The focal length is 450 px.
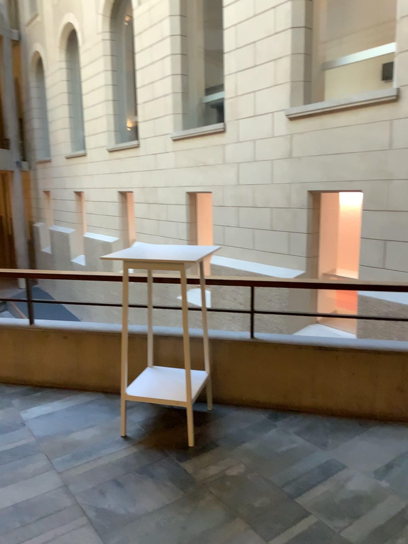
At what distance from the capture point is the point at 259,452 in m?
2.69

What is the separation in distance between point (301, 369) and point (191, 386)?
842mm

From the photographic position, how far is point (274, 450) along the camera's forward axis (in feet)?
8.90

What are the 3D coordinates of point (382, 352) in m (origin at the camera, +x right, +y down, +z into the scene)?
(1.21, 0.58, 3.04)

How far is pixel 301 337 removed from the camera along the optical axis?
3213 mm

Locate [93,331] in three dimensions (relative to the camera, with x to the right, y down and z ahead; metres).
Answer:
(-0.86, 0.51, 3.53)

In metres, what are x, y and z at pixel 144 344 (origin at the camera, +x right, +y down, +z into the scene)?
(-0.44, 0.59, 3.39)

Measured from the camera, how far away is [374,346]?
3.06m

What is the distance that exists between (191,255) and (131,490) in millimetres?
1352

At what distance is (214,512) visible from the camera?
2213 mm

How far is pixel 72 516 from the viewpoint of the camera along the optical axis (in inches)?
85.9

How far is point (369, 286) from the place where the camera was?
3049 millimetres

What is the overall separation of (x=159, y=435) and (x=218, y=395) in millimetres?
626

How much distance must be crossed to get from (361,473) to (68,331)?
2.31 meters

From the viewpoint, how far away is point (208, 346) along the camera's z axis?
3.32 metres

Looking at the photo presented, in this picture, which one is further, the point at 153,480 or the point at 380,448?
the point at 380,448

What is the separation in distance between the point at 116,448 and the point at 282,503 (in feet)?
3.43

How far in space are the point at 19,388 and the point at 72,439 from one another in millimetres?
1004

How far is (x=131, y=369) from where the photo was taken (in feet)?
10.9
